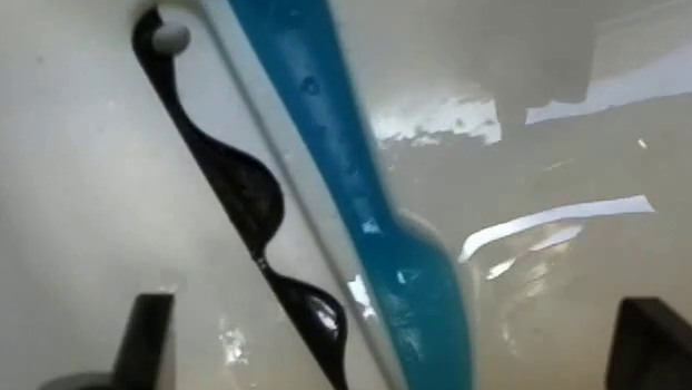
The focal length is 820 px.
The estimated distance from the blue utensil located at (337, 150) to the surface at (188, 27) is 50 millimeters.
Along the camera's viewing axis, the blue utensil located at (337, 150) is 217 millimeters out.
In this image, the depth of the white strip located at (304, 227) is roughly 226 millimeters.
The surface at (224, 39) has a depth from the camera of 203 millimeters.
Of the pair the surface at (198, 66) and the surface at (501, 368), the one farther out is the surface at (501, 368).
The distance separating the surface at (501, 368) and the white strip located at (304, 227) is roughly 74 millimeters.
